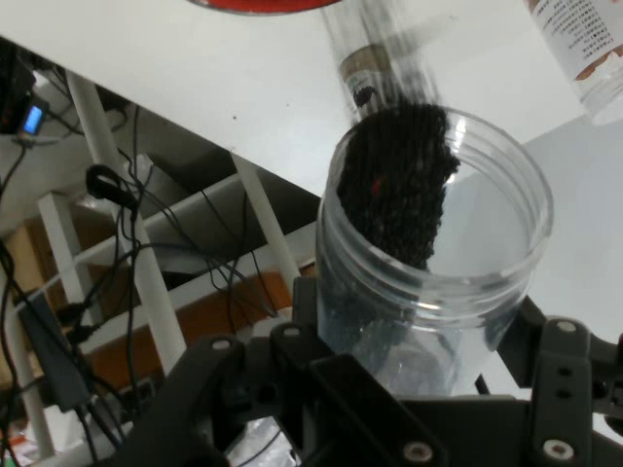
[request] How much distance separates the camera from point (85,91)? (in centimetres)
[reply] 93.5
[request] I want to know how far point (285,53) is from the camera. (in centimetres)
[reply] 40.1
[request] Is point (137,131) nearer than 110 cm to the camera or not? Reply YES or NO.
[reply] NO
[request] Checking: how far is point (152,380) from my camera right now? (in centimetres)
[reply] 140.5
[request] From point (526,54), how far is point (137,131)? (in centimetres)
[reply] 102.9
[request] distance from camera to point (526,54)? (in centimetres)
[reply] 56.0
